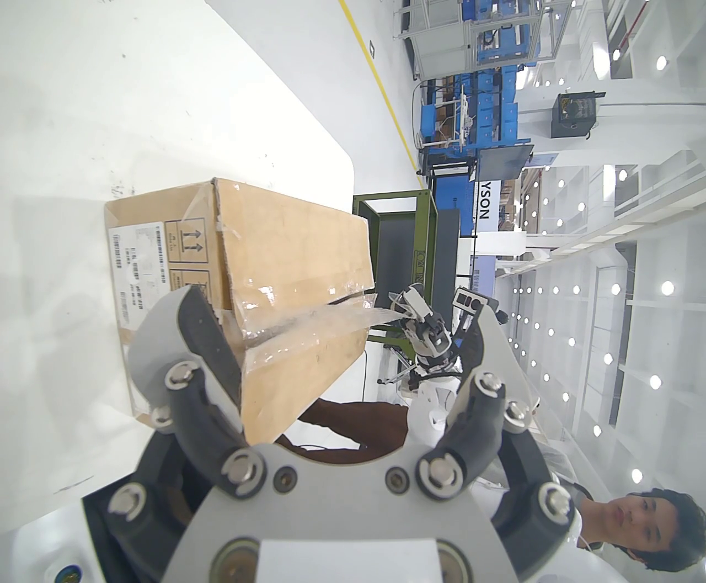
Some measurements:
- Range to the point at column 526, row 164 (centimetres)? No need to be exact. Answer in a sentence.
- In this image, the depth of the point at column 526, row 164 is roughly 528 centimetres.
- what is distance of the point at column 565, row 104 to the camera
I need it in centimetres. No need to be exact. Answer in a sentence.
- From where the picture was taken, the point at column 565, row 104 is about 428 centimetres away.
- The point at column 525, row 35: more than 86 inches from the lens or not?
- yes
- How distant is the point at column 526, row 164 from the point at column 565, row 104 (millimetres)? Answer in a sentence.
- Measured in 3D, the distance from the point at column 565, row 104 to the point at column 526, row 164 is 1193 millimetres.
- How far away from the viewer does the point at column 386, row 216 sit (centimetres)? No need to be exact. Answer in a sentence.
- The point at column 386, row 216 has a depth from the camera of 154 centimetres.
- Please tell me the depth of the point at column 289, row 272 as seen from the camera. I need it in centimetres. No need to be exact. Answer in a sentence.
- The depth of the point at column 289, row 272 is 26 centimetres.
